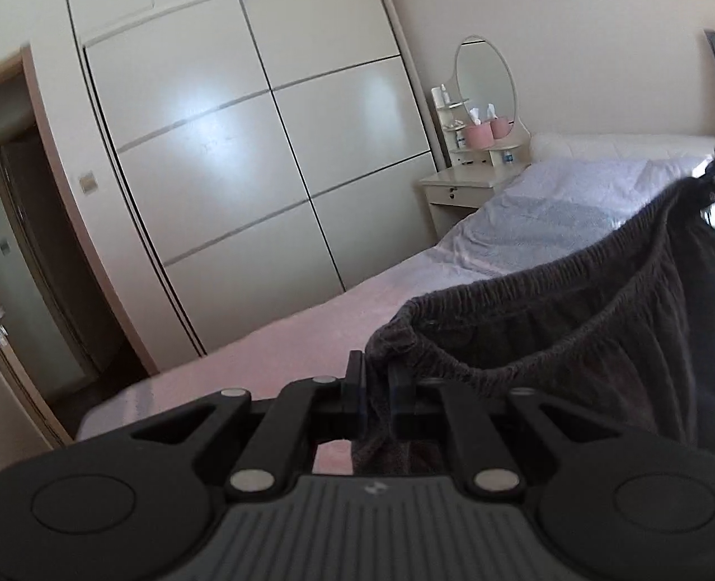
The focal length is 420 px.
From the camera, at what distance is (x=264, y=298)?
2215 millimetres

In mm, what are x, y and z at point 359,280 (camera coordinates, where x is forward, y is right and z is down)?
(2424, 11, -57)

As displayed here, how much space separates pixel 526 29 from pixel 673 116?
2.511 ft

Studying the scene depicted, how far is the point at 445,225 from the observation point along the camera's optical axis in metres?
2.26

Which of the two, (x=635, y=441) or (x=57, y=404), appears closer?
(x=635, y=441)

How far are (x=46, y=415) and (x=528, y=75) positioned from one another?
253.0cm

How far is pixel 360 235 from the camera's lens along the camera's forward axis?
2.36m

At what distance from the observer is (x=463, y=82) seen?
6.532ft

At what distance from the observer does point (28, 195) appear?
2490 millimetres

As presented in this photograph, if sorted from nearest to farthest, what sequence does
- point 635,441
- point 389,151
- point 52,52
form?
point 635,441, point 52,52, point 389,151

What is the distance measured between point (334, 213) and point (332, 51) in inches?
36.32

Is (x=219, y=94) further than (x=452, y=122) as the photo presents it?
No

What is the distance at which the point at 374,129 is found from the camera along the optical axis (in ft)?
7.43

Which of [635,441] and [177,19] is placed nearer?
[635,441]

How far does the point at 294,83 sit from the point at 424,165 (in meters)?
0.92

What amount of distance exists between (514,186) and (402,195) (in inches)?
42.71

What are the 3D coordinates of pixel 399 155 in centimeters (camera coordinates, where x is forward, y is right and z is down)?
(235.8, 24.4, -78.8)

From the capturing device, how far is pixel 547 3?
128.3 cm

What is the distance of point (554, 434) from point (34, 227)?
357.5cm

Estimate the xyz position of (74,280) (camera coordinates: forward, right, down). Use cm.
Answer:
(283.4, -229.4, -3.6)

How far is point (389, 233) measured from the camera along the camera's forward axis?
2428 mm

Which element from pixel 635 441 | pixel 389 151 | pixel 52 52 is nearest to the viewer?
pixel 635 441

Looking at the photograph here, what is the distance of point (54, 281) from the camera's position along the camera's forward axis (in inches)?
103.76
